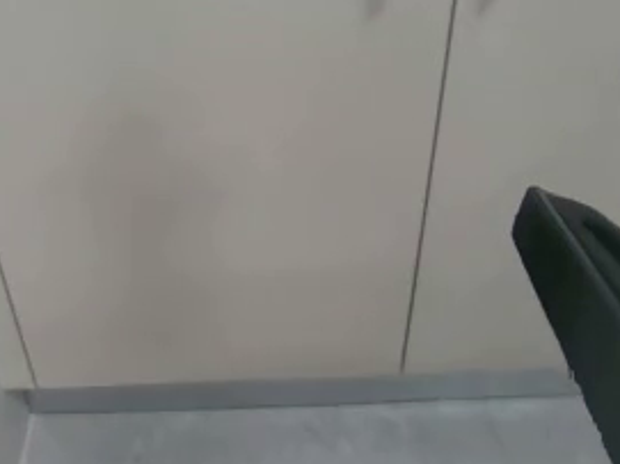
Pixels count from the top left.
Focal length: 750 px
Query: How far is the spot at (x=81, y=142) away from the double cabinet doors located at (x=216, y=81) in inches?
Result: 5.0 in
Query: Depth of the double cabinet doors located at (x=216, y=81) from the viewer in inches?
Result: 23.4 in
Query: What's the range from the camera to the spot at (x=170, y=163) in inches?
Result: 24.9 in
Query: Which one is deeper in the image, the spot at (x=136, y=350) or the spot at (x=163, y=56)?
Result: The spot at (x=136, y=350)
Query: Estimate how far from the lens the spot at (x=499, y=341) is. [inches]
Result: 32.4 in
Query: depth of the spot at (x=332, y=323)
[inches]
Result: 30.5 in
